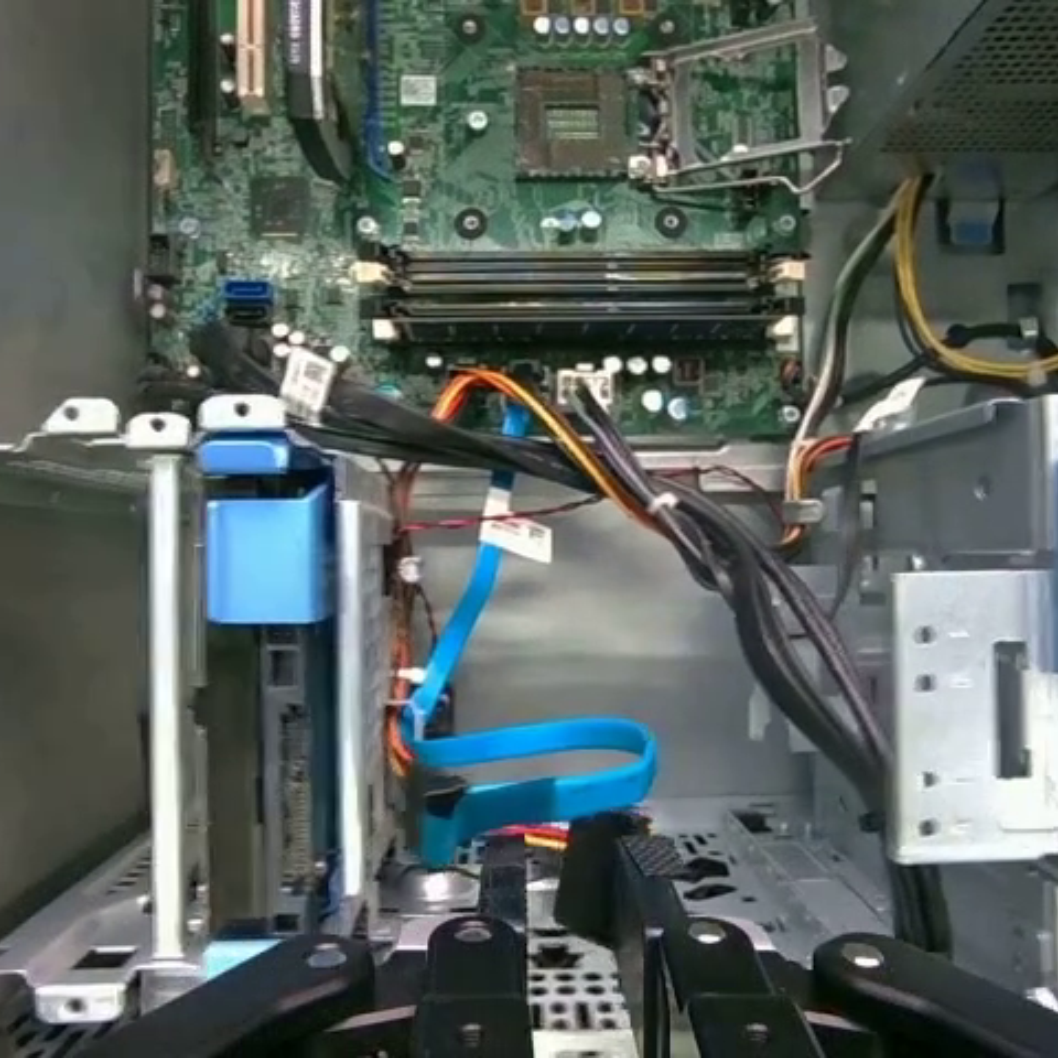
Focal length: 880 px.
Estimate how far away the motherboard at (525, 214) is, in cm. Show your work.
Physical span ≈ 24.3 cm
Endpoints: (155, 204), (803, 222)
Apparent span = √((803 − 155)² + (222 − 204)²) = 648 px
Depth = focal length × physical span / apparent span = 880 × 24.3 / 648 = 33.0 cm
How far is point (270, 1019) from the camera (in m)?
0.091
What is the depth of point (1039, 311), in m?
0.340
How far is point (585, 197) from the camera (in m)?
0.329
